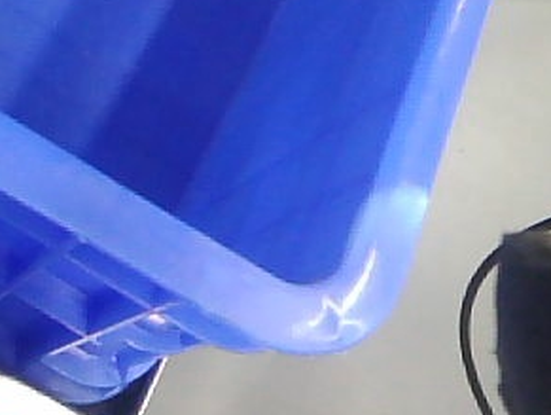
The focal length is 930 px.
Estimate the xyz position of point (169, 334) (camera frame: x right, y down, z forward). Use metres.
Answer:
(-0.026, 0.030, 0.230)

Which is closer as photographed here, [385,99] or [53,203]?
[53,203]

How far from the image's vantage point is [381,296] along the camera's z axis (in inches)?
8.64

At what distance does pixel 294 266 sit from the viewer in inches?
9.53

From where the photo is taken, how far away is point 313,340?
0.675ft

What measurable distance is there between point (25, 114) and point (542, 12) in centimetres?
133.2

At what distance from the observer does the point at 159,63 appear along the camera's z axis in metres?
0.397

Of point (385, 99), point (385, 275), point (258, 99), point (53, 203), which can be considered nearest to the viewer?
point (53, 203)

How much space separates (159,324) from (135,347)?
0.035 m

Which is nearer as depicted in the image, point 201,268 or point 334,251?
point 201,268

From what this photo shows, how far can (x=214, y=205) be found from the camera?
0.341 m

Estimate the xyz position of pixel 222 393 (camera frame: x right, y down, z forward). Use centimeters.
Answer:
(-6.5, 21.9, 115.4)

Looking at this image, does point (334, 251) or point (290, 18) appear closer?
point (334, 251)

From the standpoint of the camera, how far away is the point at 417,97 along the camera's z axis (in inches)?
9.61

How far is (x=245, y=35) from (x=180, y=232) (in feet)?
0.782

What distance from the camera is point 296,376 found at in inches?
47.22

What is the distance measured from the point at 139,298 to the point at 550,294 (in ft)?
0.386

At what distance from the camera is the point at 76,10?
384 mm

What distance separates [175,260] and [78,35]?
0.700 ft

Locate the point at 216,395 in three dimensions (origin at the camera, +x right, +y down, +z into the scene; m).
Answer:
(-0.072, 0.221, 1.150)

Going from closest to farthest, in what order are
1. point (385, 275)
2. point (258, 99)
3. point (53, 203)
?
1. point (53, 203)
2. point (385, 275)
3. point (258, 99)

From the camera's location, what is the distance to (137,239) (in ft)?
0.630

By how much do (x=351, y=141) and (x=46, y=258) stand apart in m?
0.089
